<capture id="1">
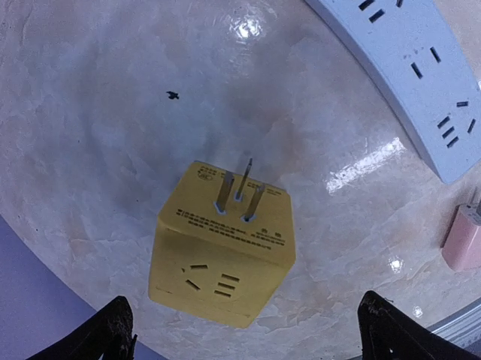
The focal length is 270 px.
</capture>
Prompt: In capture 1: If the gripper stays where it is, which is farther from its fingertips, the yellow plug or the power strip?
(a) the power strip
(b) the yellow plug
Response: a

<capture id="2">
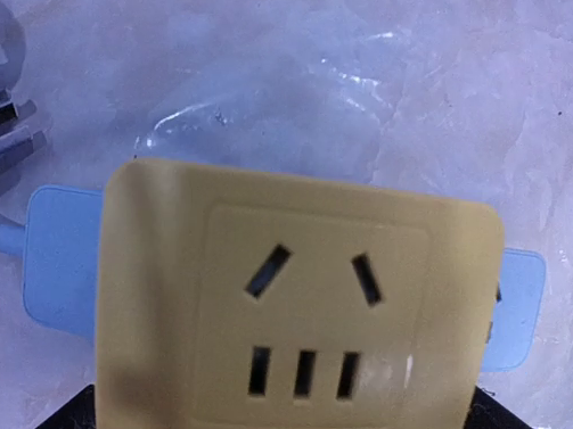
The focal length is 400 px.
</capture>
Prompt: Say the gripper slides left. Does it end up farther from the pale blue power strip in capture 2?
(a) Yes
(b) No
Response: b

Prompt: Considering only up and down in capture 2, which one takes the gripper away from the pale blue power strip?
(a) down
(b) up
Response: a

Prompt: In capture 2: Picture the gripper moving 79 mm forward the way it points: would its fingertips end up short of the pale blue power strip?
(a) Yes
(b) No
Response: b

